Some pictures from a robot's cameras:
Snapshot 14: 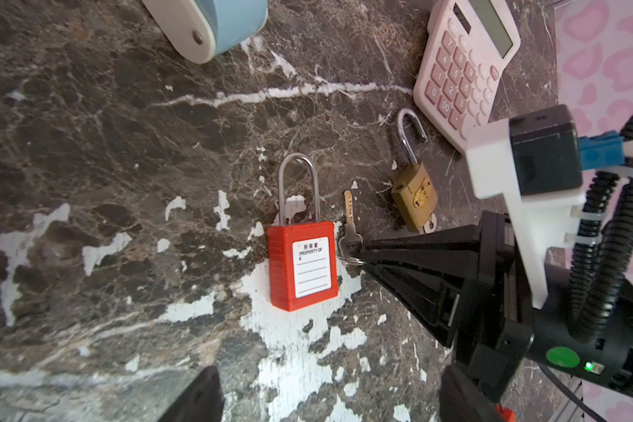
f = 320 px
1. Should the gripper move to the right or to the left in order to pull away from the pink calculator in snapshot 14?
left
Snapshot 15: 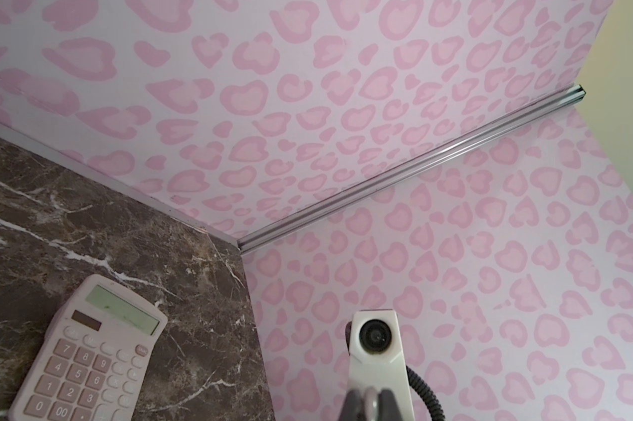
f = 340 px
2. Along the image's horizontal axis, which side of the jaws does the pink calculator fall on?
left
